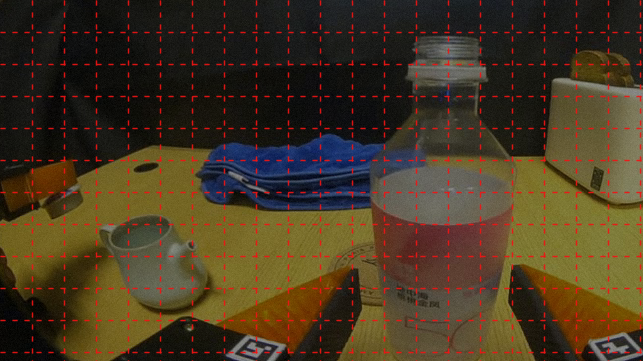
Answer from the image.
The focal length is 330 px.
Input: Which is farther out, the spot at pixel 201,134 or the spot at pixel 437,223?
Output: spot at pixel 201,134
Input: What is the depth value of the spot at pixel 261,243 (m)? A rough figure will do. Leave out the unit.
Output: 0.33
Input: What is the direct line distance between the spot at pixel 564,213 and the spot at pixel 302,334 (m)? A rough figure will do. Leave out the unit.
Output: 0.33
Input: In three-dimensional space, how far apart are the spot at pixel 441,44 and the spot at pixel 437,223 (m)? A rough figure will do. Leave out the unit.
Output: 0.07
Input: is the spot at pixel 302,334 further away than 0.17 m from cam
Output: Nope.
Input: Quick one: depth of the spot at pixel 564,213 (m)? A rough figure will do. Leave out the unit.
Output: 0.28
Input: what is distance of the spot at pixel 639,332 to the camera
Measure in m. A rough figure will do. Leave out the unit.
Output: 0.05
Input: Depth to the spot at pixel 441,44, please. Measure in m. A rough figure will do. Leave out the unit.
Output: 0.10
